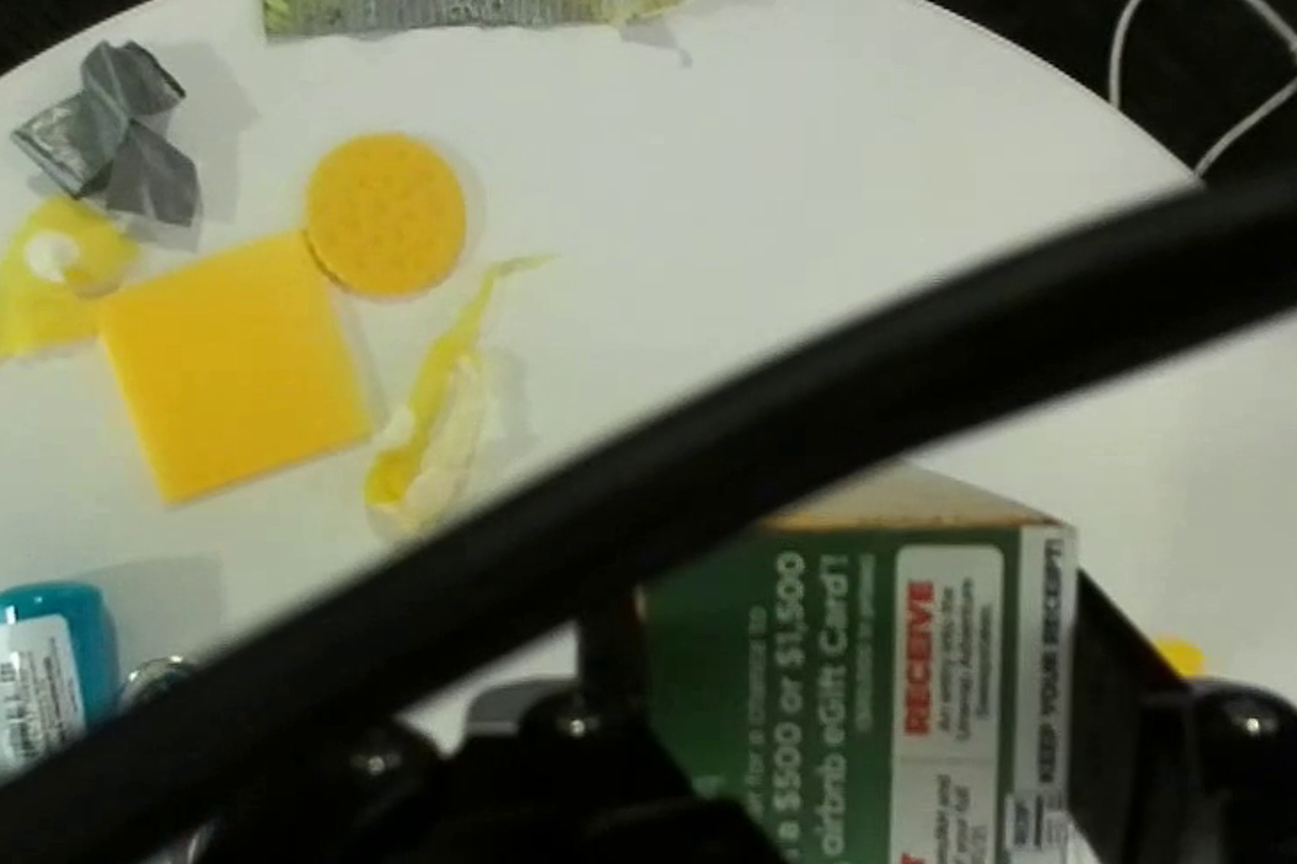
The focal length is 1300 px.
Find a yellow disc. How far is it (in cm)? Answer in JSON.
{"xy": [387, 215], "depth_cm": 38.3}
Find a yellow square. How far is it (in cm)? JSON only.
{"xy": [235, 366], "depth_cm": 37.9}
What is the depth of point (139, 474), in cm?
38.2
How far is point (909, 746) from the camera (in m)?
0.15
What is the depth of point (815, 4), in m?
0.40
